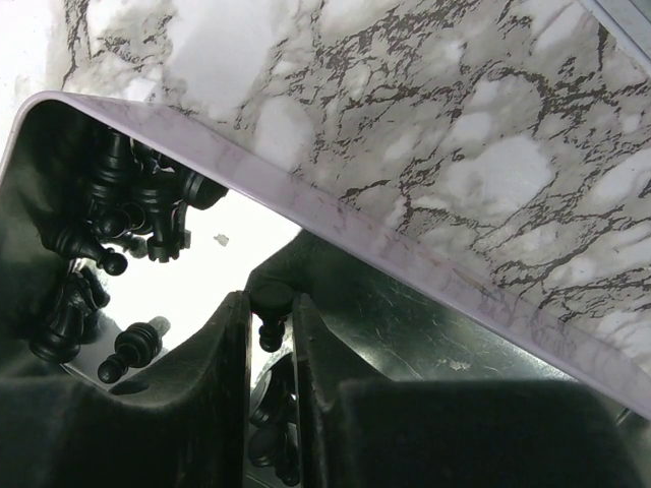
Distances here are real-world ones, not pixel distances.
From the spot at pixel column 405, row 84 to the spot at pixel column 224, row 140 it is 0.059 m.
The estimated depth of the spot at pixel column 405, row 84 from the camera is 0.134 m.
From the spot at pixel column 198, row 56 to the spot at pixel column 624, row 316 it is 0.157 m.
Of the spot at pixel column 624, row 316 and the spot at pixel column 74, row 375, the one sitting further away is the spot at pixel column 74, row 375.
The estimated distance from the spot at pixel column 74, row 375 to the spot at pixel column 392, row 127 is 0.157 m.
